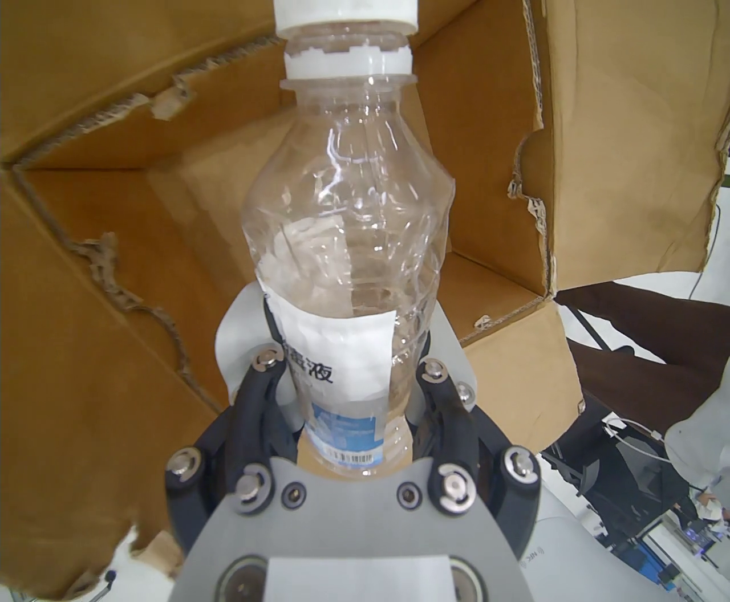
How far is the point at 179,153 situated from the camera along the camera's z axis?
0.248m

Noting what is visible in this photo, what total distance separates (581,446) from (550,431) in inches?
50.15

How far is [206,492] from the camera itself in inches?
2.45

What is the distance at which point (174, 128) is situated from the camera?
0.595ft

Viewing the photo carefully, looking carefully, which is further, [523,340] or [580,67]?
[523,340]

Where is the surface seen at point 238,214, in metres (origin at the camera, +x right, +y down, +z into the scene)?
(-0.124, -0.095, 0.287)

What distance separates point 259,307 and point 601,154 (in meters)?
0.259

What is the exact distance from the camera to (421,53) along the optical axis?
25.0 centimetres

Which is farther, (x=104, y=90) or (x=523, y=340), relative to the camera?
(x=523, y=340)

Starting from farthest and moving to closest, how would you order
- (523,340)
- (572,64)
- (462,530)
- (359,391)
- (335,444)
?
(523,340), (572,64), (335,444), (359,391), (462,530)

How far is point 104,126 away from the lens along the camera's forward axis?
13.3 centimetres

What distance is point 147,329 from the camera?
0.167m

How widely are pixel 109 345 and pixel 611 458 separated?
1709 millimetres

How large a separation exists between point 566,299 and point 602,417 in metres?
0.603

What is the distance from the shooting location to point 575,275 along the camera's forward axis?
9.04 inches

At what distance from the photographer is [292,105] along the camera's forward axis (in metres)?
0.258

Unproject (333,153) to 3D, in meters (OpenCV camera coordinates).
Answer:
(-0.005, -0.035, 0.062)

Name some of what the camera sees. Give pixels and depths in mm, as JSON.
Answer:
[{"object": "white cap", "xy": [344, 11], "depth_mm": 48}]
